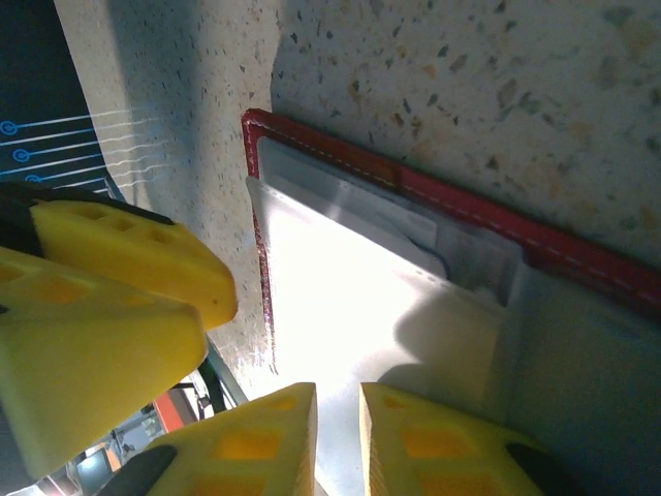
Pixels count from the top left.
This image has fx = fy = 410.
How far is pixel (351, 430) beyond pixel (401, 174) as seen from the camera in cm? 4.3
